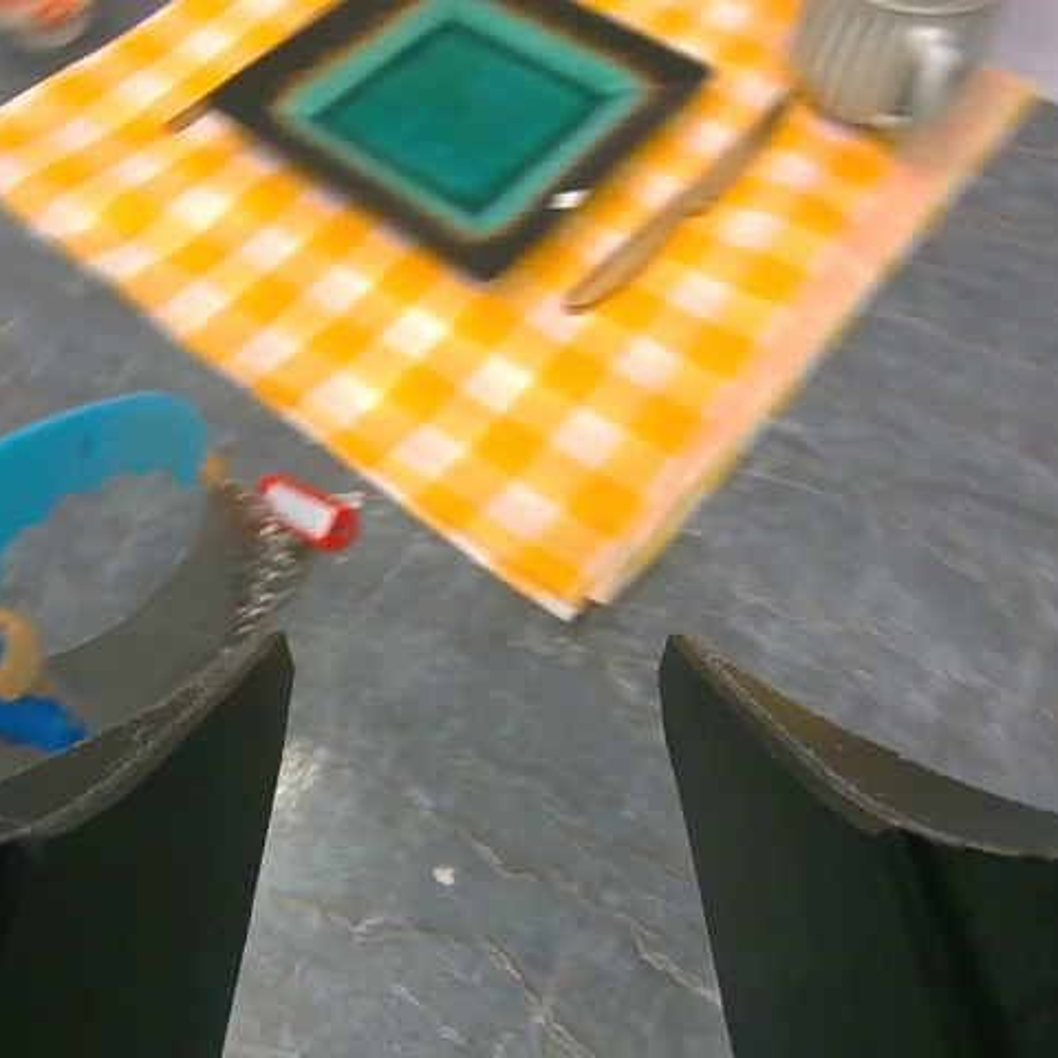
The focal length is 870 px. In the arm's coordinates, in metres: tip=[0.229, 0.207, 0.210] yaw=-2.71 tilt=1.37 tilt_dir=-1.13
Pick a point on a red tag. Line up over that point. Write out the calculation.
Red tag: at (320, 519)
Where the gripper would land: (493, 842)
Error right in the image ≈ -0.073 m
Error up in the image ≈ 0.131 m
Image right, in the arm's axes = (cos(yaw), sin(yaw)) = (cos(-2.71), sin(-2.71)) = (-0.908, -0.418)
Image up, in the arm's axes = (-sin(yaw), cos(yaw)) = (0.418, -0.908)
Move = error right * image right + error up * image up = -0.073 * (-0.908, -0.418) + 0.131 * (0.418, -0.908) = (0.121, -0.088) m
Goal = tip + move = (0.229, 0.207) + (0.121, -0.088) = (0.350, 0.119) m
Distance to move = sqrt(0.121^2 + (-0.088)^2) = 0.150 m
Lined up before moving (within 0.02 m)? 0.150 >= 0.02, so no
